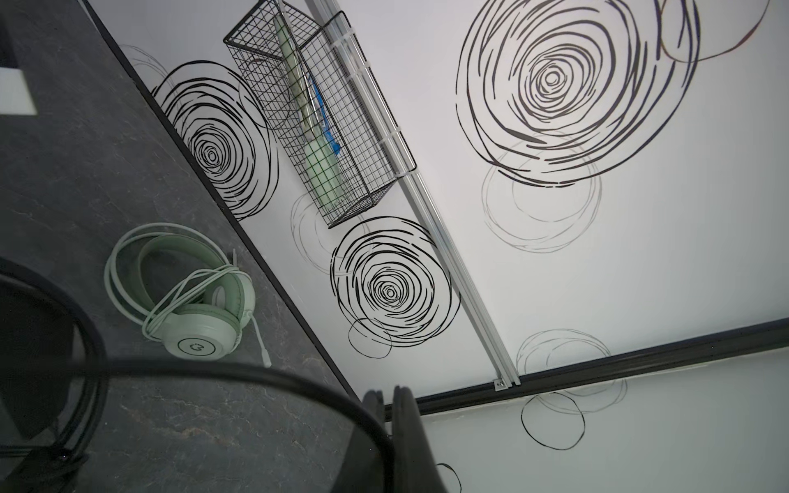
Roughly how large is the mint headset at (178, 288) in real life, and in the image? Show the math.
Physical span ~ 24.7 cm
Edges: (123, 235), (237, 345)
Apparent span = sqrt((237 - 123)**2 + (345 - 235)**2) = 158 px
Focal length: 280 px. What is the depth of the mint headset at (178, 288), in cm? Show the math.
Distance = focal length * physical span / apparent span = 280 * 24.7 / 158 = 43.8 cm
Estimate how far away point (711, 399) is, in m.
0.464
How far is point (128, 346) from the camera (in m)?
0.399
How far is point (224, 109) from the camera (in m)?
0.593
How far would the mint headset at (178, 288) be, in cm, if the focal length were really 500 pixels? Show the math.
Distance = focal length * physical span / apparent span = 500 * 24.7 / 158 = 78.2 cm
